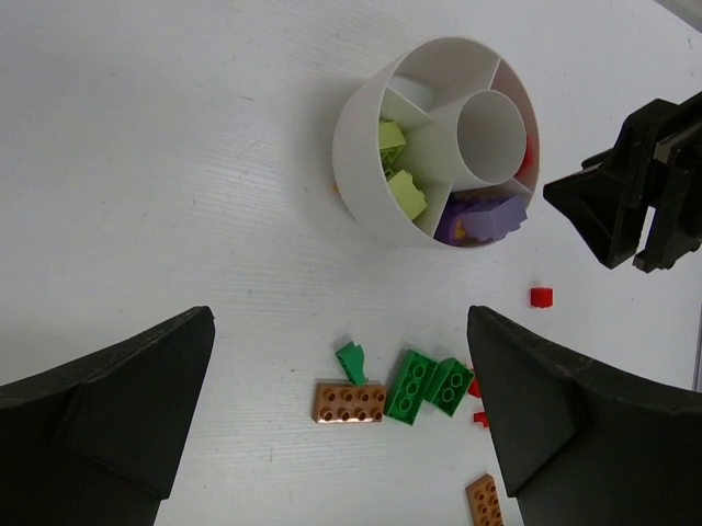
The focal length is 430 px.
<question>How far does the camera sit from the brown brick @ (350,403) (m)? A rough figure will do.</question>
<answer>approximately 0.37m</answer>
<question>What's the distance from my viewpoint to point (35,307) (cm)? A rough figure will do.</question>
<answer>approximately 27cm</answer>
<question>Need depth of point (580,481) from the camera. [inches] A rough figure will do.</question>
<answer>approximately 3in</answer>
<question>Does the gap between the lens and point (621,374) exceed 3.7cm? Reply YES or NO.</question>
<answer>YES</answer>
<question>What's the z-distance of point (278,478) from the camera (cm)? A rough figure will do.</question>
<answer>approximately 35cm</answer>
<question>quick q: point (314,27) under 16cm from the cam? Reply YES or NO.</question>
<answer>NO</answer>
